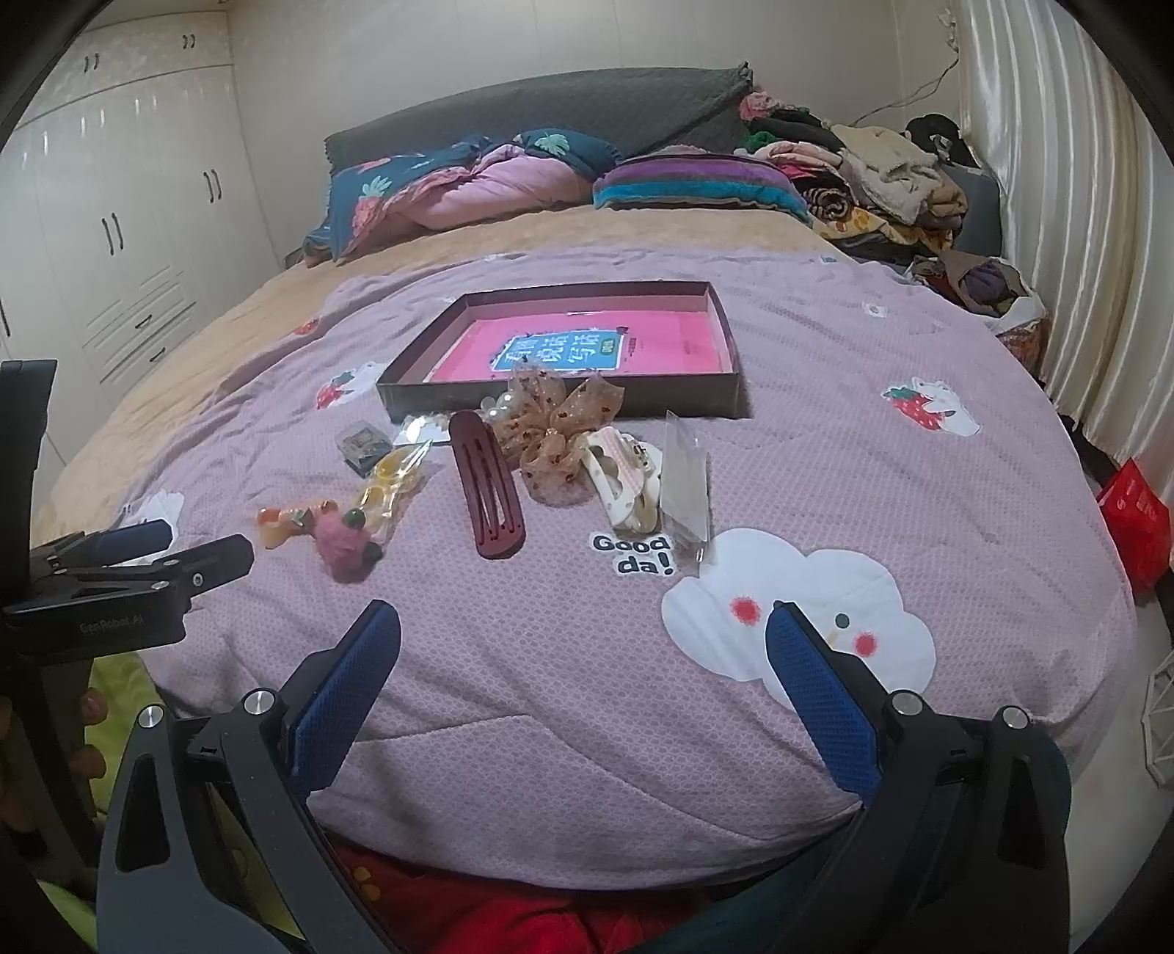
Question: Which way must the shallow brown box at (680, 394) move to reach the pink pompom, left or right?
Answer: left

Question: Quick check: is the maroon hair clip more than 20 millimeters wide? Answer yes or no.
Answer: yes

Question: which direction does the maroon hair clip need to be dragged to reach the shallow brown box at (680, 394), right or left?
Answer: right

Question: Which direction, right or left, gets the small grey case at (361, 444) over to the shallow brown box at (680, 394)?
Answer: right

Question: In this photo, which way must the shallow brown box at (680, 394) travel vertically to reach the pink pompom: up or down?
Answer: down

